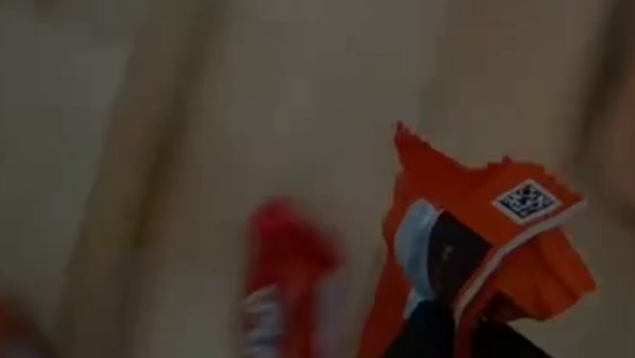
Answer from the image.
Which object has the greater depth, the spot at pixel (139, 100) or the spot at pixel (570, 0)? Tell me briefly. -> The more distant is the spot at pixel (570, 0).
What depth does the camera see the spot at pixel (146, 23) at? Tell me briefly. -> Around 7.2 in.
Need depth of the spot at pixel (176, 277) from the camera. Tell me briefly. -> That's 7.4 in.
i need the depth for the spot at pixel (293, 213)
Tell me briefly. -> 7.8 in from the camera.
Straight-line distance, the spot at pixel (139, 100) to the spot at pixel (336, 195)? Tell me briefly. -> About 2.7 in apart.
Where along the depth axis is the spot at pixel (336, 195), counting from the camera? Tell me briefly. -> Around 7.9 in.
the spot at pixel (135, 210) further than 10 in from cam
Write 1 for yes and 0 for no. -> 0
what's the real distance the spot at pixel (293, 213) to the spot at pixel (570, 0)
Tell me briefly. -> I'd say 5.5 in.
